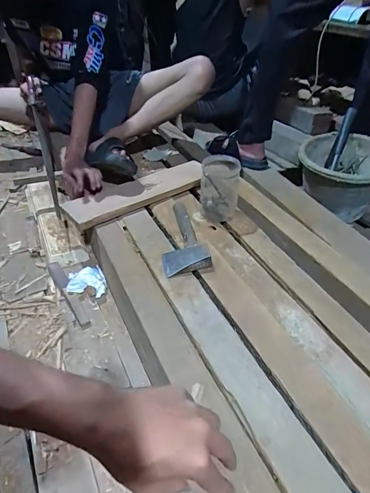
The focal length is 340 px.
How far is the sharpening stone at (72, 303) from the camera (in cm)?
84.3
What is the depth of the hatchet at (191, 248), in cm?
83.8
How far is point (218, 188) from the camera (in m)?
0.859
